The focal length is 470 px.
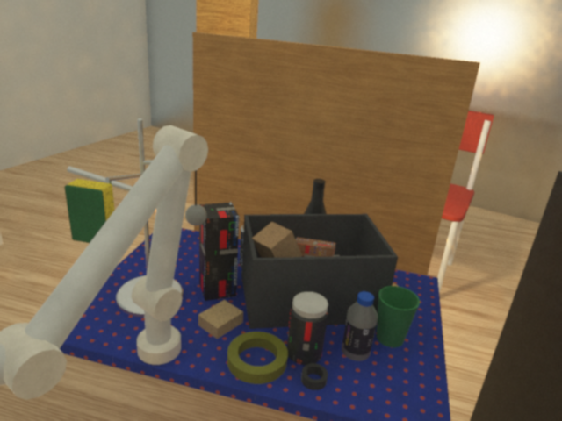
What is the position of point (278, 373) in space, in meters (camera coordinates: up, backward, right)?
(-0.300, -0.861, -0.004)

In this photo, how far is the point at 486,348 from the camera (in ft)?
6.57

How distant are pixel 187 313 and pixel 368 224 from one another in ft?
1.52

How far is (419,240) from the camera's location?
1.46m

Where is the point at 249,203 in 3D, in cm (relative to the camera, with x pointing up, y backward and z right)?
(2.2, -155.8, -10.4)

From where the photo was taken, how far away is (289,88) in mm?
1367

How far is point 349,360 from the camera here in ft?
3.02

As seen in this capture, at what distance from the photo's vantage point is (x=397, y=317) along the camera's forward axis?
3.016ft

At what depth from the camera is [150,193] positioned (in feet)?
2.27

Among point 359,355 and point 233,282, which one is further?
point 233,282

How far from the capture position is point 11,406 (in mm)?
1565

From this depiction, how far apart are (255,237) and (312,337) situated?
0.792 ft

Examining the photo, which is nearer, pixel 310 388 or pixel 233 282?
pixel 310 388

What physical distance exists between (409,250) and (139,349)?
36.20 inches

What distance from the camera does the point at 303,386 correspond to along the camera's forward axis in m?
0.85

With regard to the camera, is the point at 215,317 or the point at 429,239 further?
the point at 429,239

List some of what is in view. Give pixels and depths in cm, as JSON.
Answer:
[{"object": "box", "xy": [219, 251], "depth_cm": 101.0}, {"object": "sponge", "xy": [88, 207], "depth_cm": 79.6}, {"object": "jar", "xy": [307, 328], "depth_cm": 85.4}]

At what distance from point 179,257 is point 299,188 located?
1.529 feet
